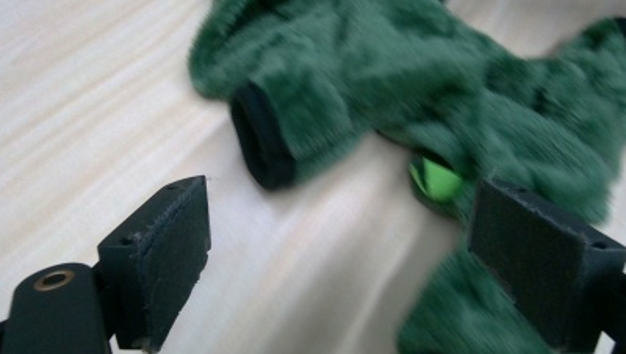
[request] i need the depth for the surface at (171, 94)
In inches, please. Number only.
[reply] 7.6
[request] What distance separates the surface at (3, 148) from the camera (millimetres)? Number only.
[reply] 174
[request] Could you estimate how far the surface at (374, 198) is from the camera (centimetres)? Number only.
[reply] 16.8
